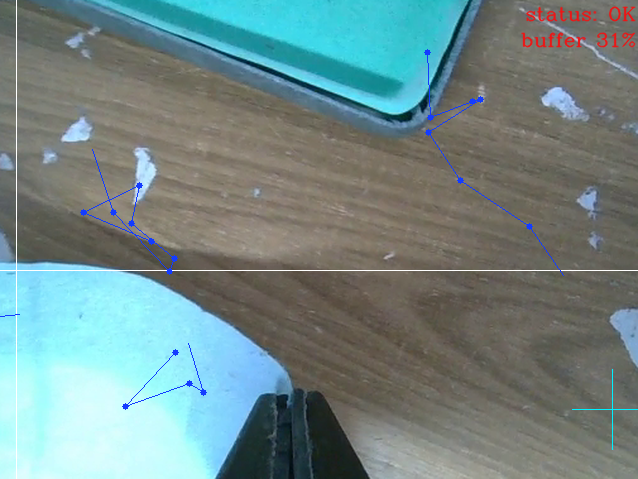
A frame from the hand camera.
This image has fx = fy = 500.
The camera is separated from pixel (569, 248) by 12.5 cm.
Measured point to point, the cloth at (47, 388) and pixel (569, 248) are 14.5 cm apart.
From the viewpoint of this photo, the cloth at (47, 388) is 13.4 cm away.
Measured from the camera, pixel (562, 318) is 12.5 cm away.
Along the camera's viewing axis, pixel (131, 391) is 13.1 cm out.
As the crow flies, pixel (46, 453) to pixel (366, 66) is 14.1 cm.
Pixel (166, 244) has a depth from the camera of 13.6 cm.
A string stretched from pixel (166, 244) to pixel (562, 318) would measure 10.5 cm.
